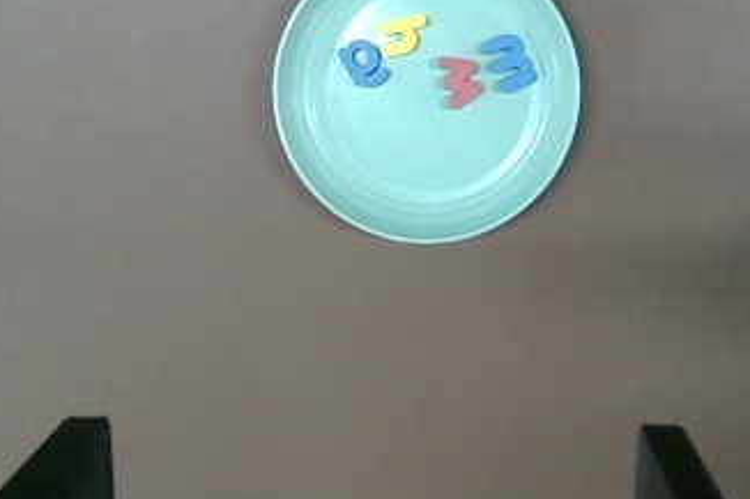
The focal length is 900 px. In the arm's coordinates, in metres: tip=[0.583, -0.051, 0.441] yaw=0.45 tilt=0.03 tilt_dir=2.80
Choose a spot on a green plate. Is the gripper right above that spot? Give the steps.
Green plate: at (422, 150)
Where the gripper would land: (431, 180)
Offset right in the picture: about -0.006 m
Offset up in the picture: about 0.020 m
Picture right, in the arm's axes = (cos(yaw), sin(yaw)) = (cos(0.45), sin(0.45)) = (0.900, 0.435)
Picture up, in the arm's axes = (-sin(yaw), cos(yaw)) = (-0.435, 0.900)
Move = offset right * picture right + offset up * picture up = -0.006 * (0.900, 0.435) + 0.020 * (-0.435, 0.900) = (-0.014, 0.015) m
New position = tip + move = (0.583, -0.051) + (-0.014, 0.015) = (0.569, -0.036) m
Length of the move = sqrt((-0.014)^2 + 0.015^2) = 0.021 m
Lined up (within 0.02 m)? 0.021 >= 0.02, so no
